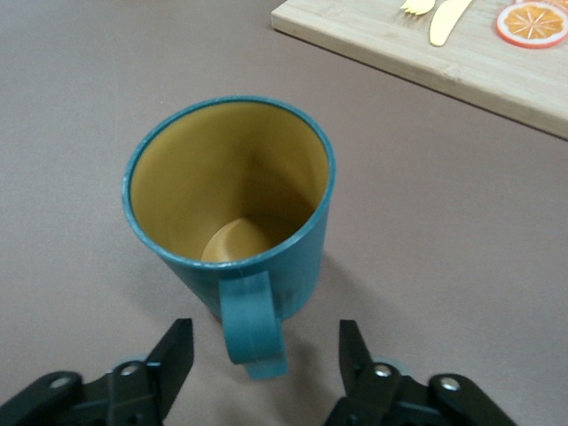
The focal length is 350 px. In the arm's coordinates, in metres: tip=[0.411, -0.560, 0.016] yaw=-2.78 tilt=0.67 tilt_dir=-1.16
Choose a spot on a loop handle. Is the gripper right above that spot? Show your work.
Loop handle: at (253, 324)
Where the gripper would land: (265, 346)
Gap right in the image: about 0.002 m
Gap up in the image: about -0.005 m (measured parallel to the ground, though from here the point appears above the landing spot)
Image right, in the arm's axes = (cos(yaw), sin(yaw)) = (cos(-2.78), sin(-2.78)) = (-0.935, -0.354)
Image up, in the arm's axes = (-sin(yaw), cos(yaw)) = (0.354, -0.935)
Move = gap right * image right + gap up * image up = 0.002 * (-0.935, -0.354) + (-0.005) * (0.354, -0.935) = (-0.004, 0.004) m
Target = tip + move = (0.411, -0.560) + (-0.004, 0.004) = (0.407, -0.556) m
Length of the move = sqrt((-0.004)^2 + 0.004^2) = 0.006 m
Lined up (within 0.02 m)? 0.006 < 0.02, so yes
